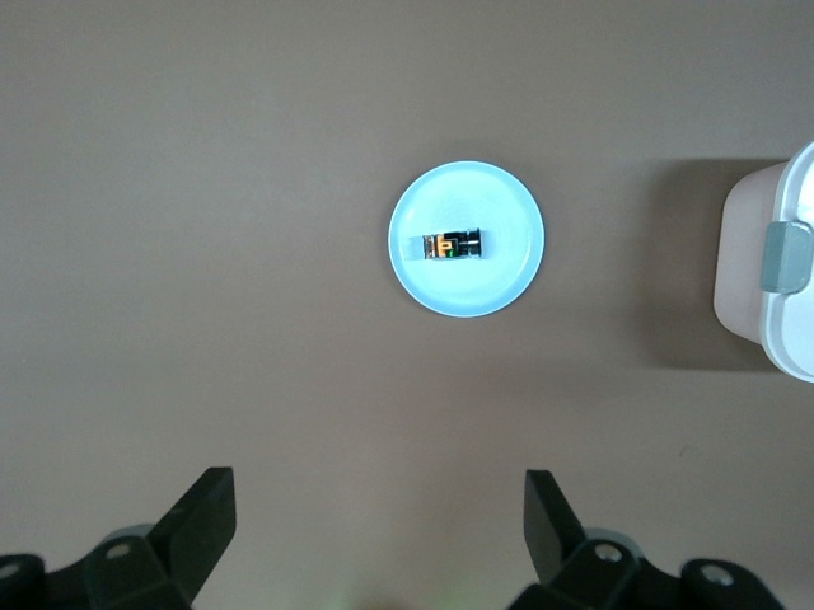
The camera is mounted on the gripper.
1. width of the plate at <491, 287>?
about 189 mm
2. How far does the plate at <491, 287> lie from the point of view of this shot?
about 611 mm
